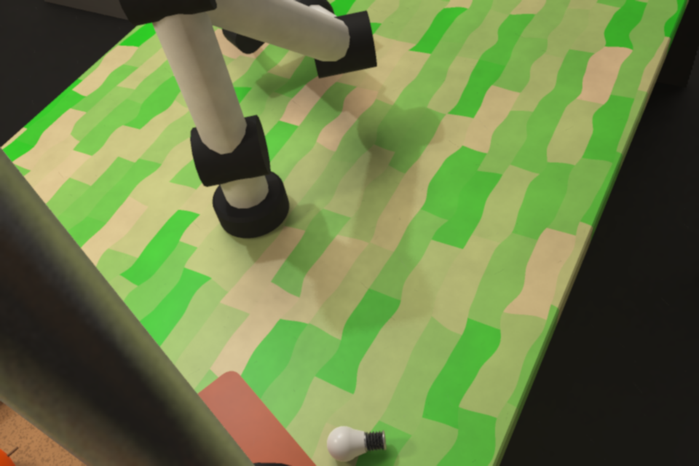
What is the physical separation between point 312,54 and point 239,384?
348 mm

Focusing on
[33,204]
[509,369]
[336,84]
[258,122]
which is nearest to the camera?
[33,204]

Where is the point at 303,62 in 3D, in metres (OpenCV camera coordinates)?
(-0.065, -0.240, 0.951)

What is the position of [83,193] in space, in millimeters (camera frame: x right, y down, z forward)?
(-332, -50, 844)

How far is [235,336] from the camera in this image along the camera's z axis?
2.223 feet

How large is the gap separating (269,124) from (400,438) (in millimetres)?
456

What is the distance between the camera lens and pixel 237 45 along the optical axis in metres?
0.863

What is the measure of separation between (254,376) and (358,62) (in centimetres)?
36.0

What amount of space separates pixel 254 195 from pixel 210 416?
45.5 cm

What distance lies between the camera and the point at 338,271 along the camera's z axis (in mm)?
710

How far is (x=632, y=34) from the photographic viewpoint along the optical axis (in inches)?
34.90

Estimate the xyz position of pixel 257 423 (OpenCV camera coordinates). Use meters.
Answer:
(-0.084, 0.173, 0.614)

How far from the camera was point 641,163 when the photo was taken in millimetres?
1533

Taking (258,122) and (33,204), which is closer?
(33,204)

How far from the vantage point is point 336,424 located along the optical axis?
1.979ft

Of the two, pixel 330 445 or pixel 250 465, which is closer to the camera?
pixel 250 465

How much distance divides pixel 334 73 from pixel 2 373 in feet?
2.038

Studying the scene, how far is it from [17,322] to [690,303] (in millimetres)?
1341

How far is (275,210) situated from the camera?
74.0cm

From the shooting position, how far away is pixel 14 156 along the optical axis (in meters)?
0.910

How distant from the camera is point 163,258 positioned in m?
0.756

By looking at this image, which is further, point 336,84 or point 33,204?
point 336,84

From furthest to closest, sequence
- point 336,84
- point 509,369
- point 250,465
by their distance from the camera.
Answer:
point 336,84, point 509,369, point 250,465
